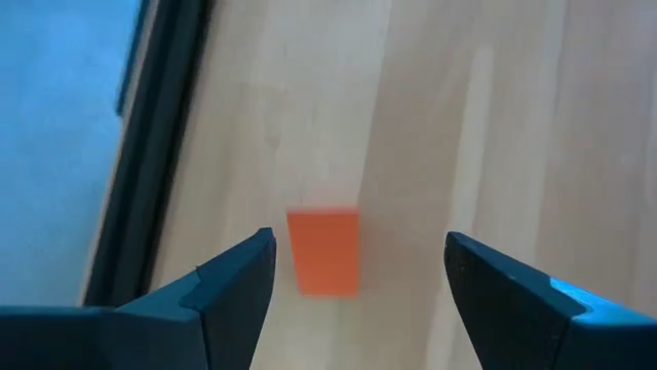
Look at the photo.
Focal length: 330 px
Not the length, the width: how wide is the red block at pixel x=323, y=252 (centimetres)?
approx. 3.3 centimetres
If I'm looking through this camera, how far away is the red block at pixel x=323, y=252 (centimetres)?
approx. 16.2 centimetres
